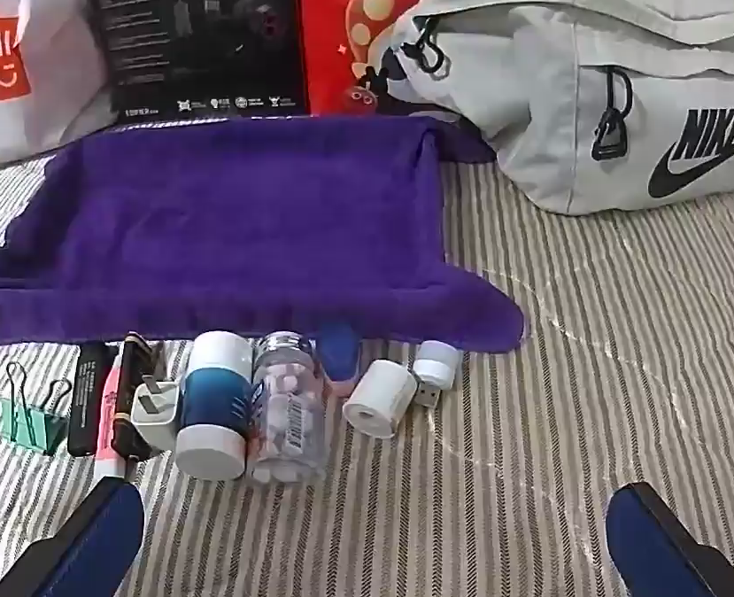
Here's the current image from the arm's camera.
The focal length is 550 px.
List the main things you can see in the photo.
Towel, sports bag, bottles, wall charger, binder clip, pens or markers, white roll, USB item, box, bags, striped cloth
What's the distance from my viewpoint to the purple towel @ column 224, row 229?
0.397 meters.
The surface at column 5, row 530 is how far from the camera?
0.237 meters.
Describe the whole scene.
A purple towel lies on a striped cloth, with a row of small items in front of it, including a binder clip, a plug, bottles and a white roll. Behind the towel are a white bag with an orange patch, a dark box, something bright red and a pale sports bag. The two dark blue gripper fingers show at the bottom corners.
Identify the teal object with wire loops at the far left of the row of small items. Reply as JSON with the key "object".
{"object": "binder clip"}
How far off is the surface at column 295, row 34 from whoever took this picture?
0.461 meters.
For this image, determine the depth of the striped bedcover @ column 543, row 398.
0.293 meters.
